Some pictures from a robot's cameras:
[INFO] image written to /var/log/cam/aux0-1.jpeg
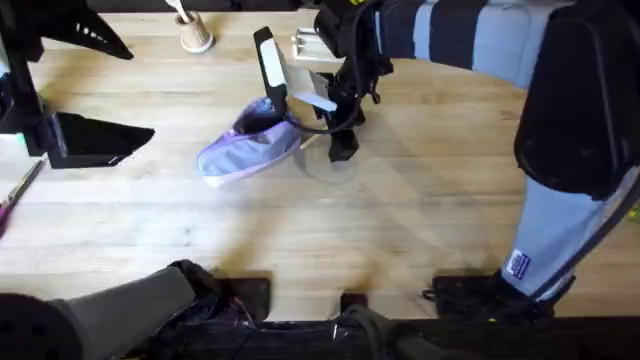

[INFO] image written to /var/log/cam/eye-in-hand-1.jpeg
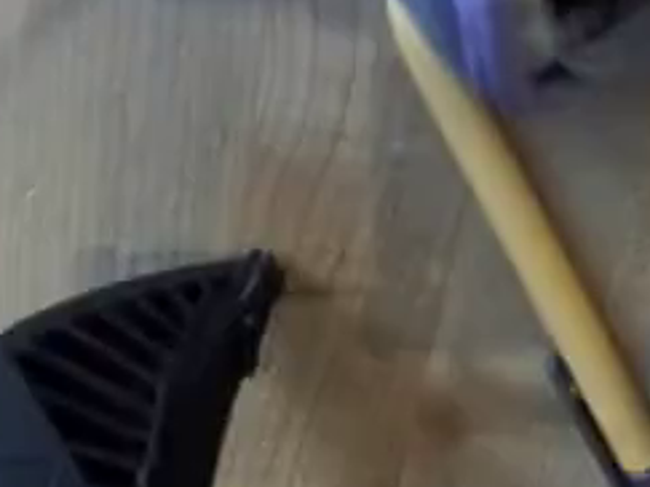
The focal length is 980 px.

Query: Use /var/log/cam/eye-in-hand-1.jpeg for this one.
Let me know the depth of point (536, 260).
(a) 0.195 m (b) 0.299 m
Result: (a) 0.195 m
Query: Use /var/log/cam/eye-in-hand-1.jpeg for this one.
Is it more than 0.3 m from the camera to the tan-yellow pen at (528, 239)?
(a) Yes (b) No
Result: (b) No
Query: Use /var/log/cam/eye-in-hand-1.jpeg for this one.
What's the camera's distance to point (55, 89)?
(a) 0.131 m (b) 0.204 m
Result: (b) 0.204 m
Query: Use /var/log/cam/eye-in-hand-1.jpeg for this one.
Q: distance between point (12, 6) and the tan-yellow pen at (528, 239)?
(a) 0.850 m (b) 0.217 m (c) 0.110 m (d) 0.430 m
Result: (c) 0.110 m
